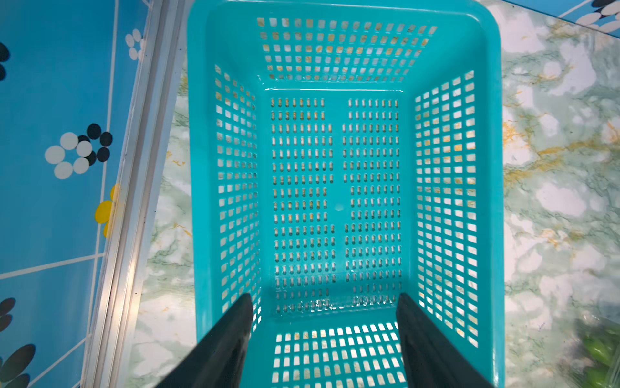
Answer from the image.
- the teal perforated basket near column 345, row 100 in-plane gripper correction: 3 cm right; 5 cm up
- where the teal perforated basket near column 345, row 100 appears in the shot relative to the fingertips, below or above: above
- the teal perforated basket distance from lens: 28 cm
